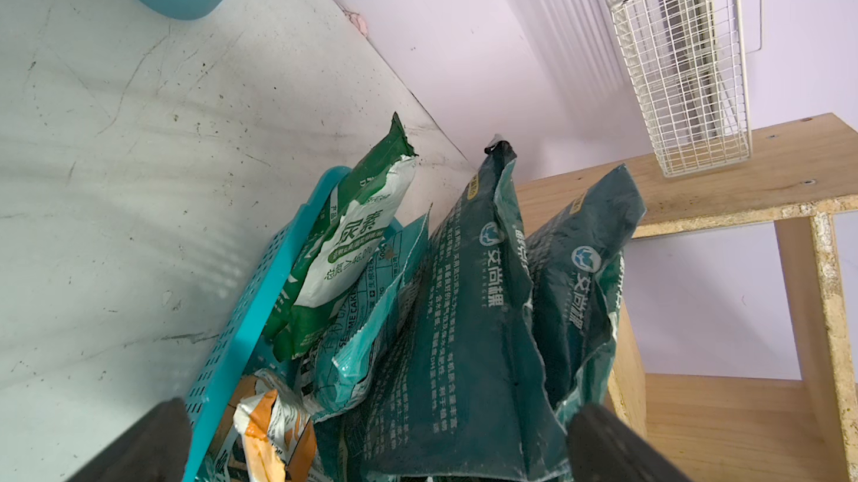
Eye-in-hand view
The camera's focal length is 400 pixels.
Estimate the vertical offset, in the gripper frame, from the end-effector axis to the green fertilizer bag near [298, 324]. For the arm to point straight at the green fertilizer bag near [298, 324], its up/down shift in the end effector's frame is 5.4 inches down.
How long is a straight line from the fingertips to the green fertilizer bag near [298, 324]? The fingertips are 9.2 inches from the green fertilizer bag near [298, 324].
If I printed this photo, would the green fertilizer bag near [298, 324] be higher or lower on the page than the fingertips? The green fertilizer bag near [298, 324] is higher in the photo.
